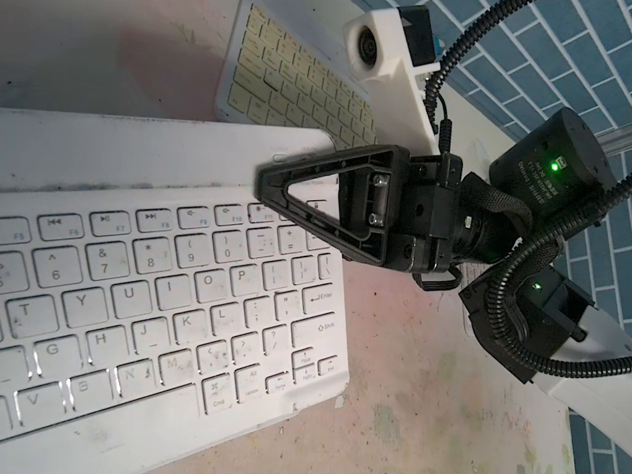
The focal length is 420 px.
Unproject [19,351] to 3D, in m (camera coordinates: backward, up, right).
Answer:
(-0.188, -0.044, -0.115)

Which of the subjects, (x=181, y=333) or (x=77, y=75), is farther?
(x=77, y=75)

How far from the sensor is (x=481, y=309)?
0.254 meters

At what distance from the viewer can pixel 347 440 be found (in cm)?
34.9

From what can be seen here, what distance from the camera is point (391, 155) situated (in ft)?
0.699

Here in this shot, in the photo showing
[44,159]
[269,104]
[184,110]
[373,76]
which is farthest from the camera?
[269,104]

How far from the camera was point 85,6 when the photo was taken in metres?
0.299

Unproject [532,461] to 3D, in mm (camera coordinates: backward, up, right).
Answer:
(-535, -305, 313)

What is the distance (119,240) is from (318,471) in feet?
0.746

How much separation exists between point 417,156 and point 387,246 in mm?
49

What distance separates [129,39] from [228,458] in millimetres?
268

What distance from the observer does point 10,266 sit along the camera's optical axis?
0.188m

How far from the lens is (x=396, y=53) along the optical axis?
8.40 inches

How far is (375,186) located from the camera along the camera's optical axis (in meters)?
0.218

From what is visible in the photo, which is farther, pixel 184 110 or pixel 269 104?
pixel 269 104

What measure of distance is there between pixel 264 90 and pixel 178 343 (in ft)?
0.724

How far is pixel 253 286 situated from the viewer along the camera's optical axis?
0.239m

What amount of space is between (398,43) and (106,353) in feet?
0.636

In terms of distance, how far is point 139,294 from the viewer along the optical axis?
0.210m

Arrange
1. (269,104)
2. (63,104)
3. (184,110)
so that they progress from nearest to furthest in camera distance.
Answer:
1. (63,104)
2. (184,110)
3. (269,104)

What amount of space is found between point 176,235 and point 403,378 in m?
0.277

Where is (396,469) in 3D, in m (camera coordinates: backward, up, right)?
(-0.375, -0.208, 0.077)
